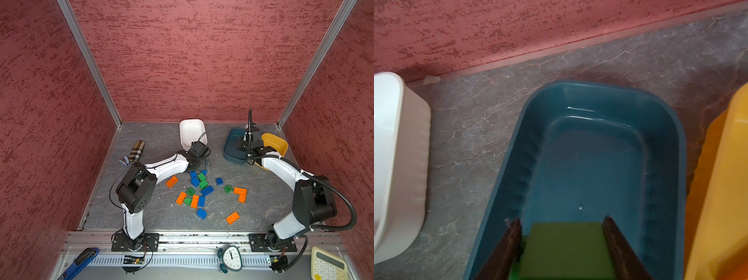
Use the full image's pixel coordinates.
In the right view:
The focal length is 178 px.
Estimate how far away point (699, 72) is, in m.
0.25
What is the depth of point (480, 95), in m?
0.30
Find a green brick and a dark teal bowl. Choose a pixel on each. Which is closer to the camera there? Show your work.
Green brick: pixel (566, 250), depth ≈ 7.7 cm
Dark teal bowl: pixel (675, 153), depth ≈ 16.2 cm
Compare the depths: 7.7 < 16.2
Closer to the camera: green brick
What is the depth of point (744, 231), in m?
0.18
